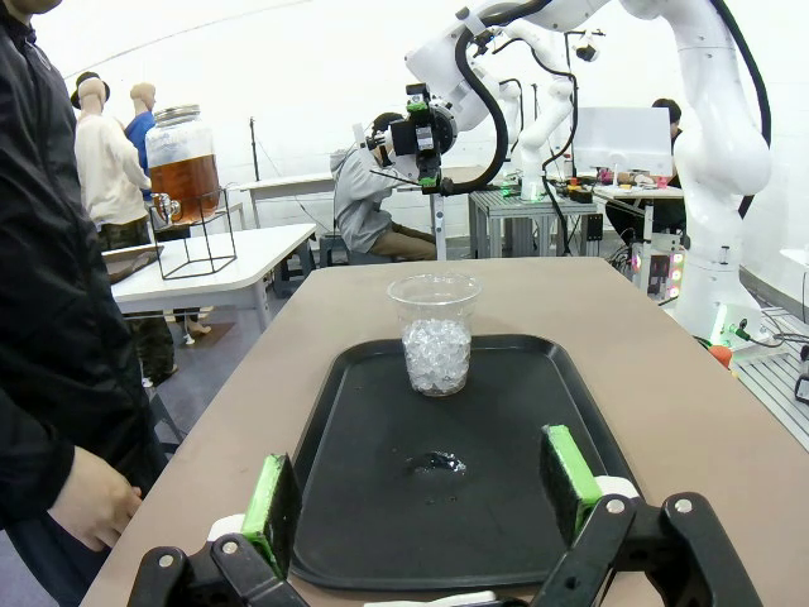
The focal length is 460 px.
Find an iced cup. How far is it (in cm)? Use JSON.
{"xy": [434, 306], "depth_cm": 40.3}
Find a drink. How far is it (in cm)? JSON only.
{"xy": [190, 182], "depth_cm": 87.4}
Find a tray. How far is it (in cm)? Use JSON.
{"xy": [395, 519], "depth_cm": 30.8}
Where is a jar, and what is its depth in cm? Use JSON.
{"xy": [181, 157], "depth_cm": 84.7}
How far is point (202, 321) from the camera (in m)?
3.129
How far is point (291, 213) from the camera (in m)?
3.611
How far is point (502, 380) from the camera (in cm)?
47.3
